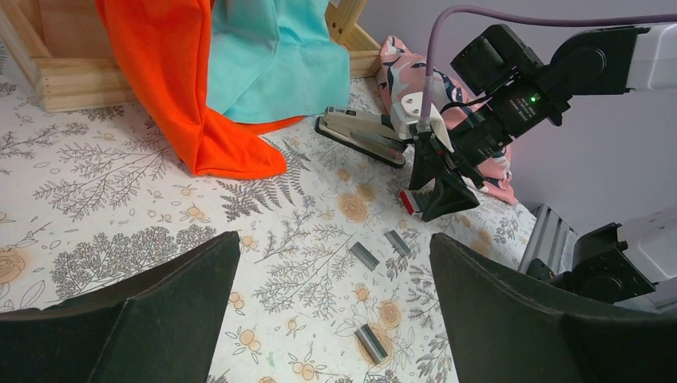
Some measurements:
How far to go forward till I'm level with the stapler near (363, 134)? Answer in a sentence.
The forward distance from the fingertips along the tool axis to the stapler near (363, 134) is 32.1 cm.
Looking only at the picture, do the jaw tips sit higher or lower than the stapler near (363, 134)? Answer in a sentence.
In the picture, the jaw tips appear lower than the stapler near (363, 134).
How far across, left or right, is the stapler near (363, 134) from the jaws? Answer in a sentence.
The side offset from the fingertips to the stapler near (363, 134) works out to 3.7 cm to the right.
